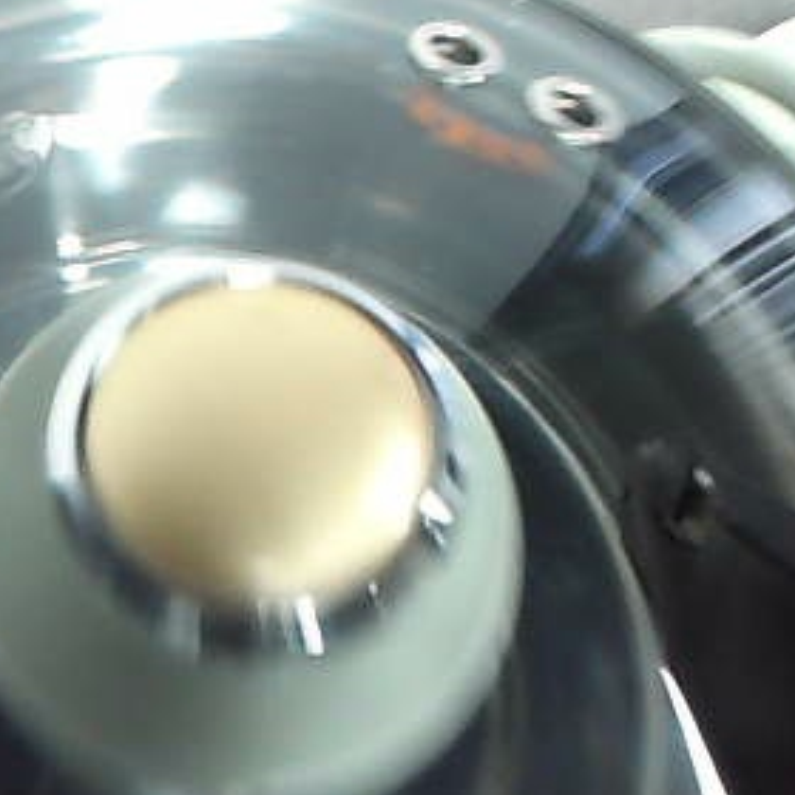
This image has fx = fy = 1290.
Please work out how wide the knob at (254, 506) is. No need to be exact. Approximately 4 cm.
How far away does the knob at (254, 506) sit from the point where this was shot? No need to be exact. The camera is 14 cm from the knob at (254, 506).
